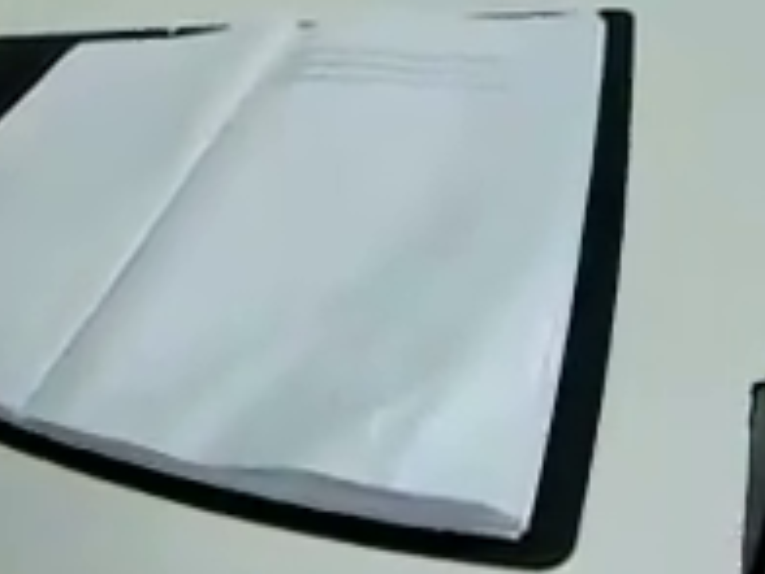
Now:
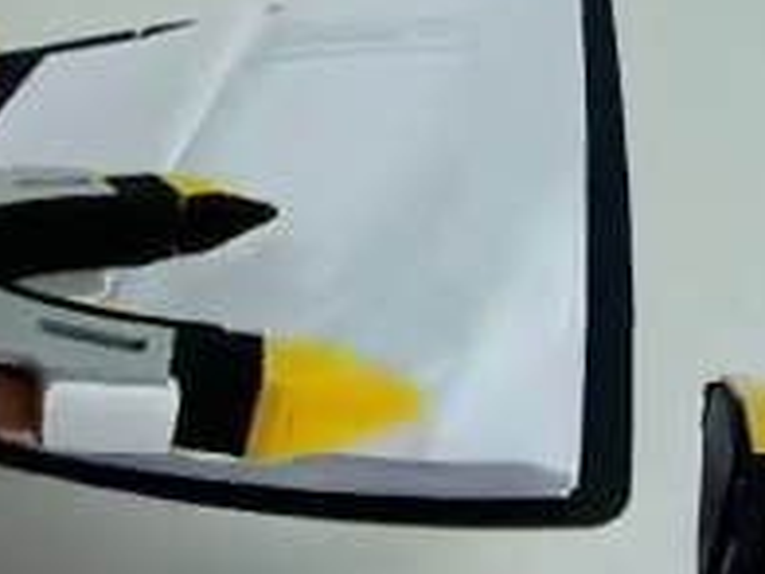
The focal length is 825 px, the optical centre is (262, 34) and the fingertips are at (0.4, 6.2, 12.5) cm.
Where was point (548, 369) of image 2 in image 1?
[517, 411]
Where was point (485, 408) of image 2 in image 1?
[452, 443]
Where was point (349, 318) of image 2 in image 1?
[339, 340]
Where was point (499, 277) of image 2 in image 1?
[485, 317]
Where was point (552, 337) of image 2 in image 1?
[525, 381]
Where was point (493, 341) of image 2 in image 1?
[470, 379]
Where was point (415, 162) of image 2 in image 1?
[421, 195]
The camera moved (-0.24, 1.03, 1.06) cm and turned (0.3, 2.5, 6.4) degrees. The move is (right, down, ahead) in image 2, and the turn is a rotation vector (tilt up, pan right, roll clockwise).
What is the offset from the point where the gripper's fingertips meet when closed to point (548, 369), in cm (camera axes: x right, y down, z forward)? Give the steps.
In image 1: (517, 411)
Lens distortion: too large to triangulate
Depth by eye: about 22.2 cm
Right of the camera: about 8.5 cm
Down from the camera: about 10.0 cm
From the fingertips = (right, down, depth) - fingertips = (8.5, 10.0, 22.2) - (0.4, 6.2, 12.5) = (8.1, 3.8, 9.7) cm
If I closed now, would that point be between the fingertips? no
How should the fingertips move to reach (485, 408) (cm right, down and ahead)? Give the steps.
In image 1: (452, 443)
Lens distortion: too large to triangulate
Depth by eye: about 21.5 cm
Right of the camera: about 6.5 cm
Down from the camera: about 10.8 cm
From the fingertips = (right, down, depth) - fingertips = (6.5, 10.8, 21.5) - (0.4, 6.2, 12.5) = (6.1, 4.6, 9.0) cm
If I closed now, would that point be between the fingertips? no
